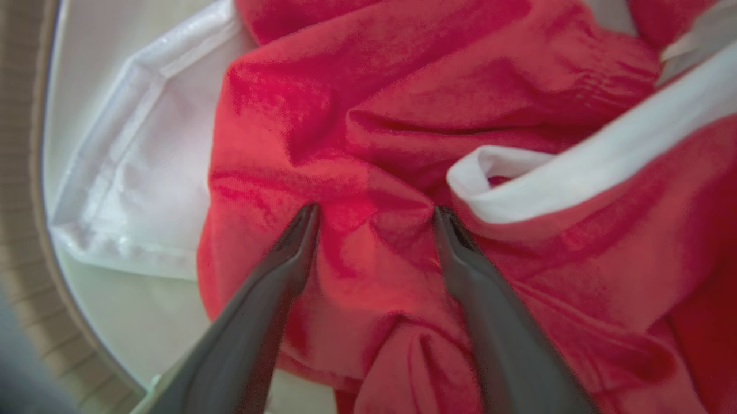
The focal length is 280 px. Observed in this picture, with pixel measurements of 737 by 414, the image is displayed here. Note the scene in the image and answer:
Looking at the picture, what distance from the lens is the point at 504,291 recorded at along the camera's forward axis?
6.9cm

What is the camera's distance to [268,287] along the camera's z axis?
0.230 ft

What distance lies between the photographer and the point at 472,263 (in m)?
0.077
